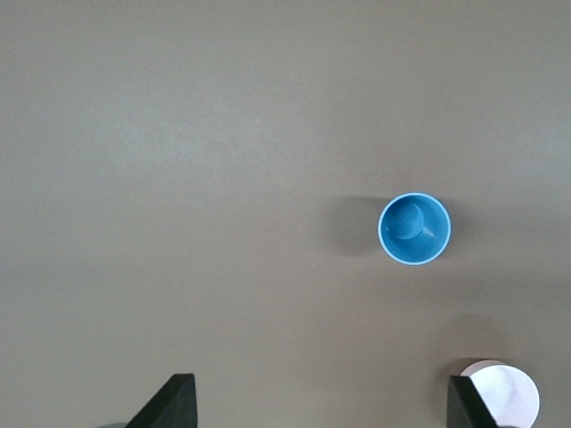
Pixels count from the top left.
(1) The cup near x=415, y=221 — how far ahead of the fingertips along the approach axis (centimetres)? Leave out the unit.
Solution: 42.9
(2) how much to nudge the hand left or right for the cup near x=415, y=221
(in centimetres)
Solution: right: 10.1
(3) How far up or down in the gripper frame must the TCP shift to be aligned with the cup near x=415, y=221 (centimetres)?
Solution: up: 5.0
